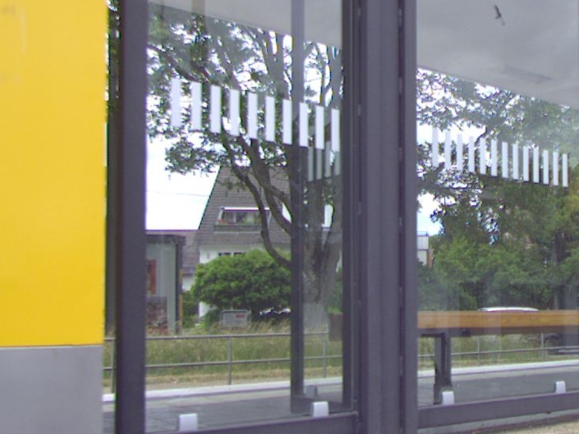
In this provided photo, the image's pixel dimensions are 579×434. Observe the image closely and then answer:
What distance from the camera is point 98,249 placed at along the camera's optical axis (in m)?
2.44

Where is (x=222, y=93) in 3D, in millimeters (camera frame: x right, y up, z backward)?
(-213, 386, -2763)

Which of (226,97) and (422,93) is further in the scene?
(422,93)

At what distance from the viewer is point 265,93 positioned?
287 cm

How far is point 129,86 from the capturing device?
2526 mm

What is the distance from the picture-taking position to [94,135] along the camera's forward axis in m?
2.46

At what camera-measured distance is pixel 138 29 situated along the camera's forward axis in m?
2.60

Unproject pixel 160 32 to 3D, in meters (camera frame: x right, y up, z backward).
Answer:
(-0.39, 0.54, -2.64)

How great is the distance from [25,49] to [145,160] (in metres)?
0.44

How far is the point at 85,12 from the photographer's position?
2476 millimetres

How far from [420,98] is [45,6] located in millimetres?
1443

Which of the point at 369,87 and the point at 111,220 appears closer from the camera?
the point at 111,220

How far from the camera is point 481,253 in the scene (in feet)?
146

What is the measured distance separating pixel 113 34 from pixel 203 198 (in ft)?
1.79

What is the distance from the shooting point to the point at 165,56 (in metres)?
2.64

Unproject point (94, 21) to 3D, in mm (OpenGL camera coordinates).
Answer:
(-551, 531, -2470)

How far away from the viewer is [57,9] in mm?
2414

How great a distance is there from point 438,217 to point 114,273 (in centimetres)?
2004

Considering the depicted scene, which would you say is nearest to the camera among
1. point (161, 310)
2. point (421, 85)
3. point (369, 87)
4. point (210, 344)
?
point (161, 310)

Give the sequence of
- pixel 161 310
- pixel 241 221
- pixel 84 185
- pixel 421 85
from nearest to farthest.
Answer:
1. pixel 84 185
2. pixel 161 310
3. pixel 421 85
4. pixel 241 221

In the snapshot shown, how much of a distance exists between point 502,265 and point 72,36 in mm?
42606

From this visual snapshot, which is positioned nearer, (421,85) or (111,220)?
(111,220)

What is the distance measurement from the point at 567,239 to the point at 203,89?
4430 cm
